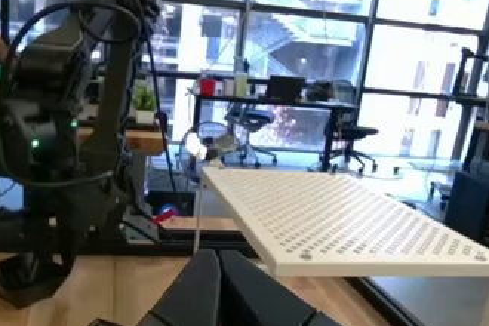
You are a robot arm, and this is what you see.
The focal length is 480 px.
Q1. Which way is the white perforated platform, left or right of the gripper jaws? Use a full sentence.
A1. In this image, the white perforated platform sits on the gripper's right.

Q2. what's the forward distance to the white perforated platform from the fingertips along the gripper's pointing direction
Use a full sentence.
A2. Only counting the approach direction, the white perforated platform is forward of the fingertip plane by 34.4 cm.

